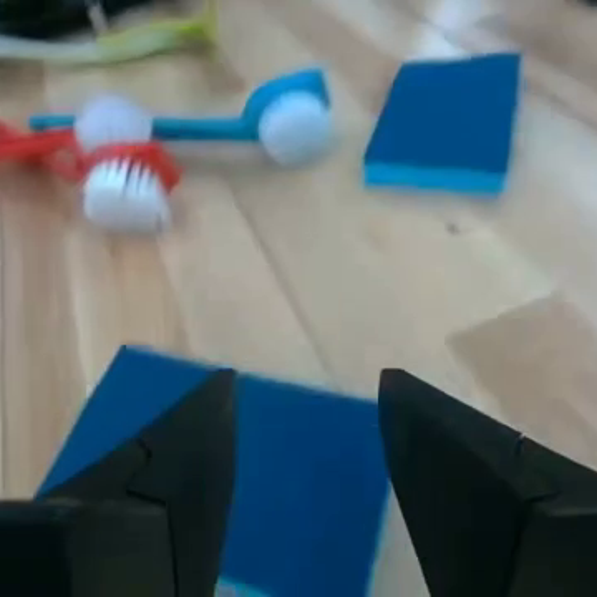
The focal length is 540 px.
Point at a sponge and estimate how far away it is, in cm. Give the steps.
Pixel: (441, 143)
Edge pixels: (381, 115), (513, 125)
Size in pixels = √((513 − 381)² + (125 − 115)²) = 132 px
Physical size ≈ 6.1 cm
Distance from the camera = focal length × physical size ÷ size in pixels = 540 × 6.1 ÷ 132 = 25.0 cm
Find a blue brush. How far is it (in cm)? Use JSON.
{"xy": [282, 121], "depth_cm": 25.7}
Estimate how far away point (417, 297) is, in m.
0.206
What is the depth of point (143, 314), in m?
0.226
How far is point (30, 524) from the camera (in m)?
0.034
